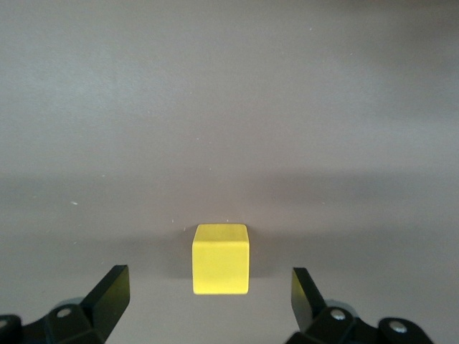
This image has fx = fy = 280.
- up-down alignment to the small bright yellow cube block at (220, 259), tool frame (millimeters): down 24
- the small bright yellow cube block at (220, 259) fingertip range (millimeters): 78
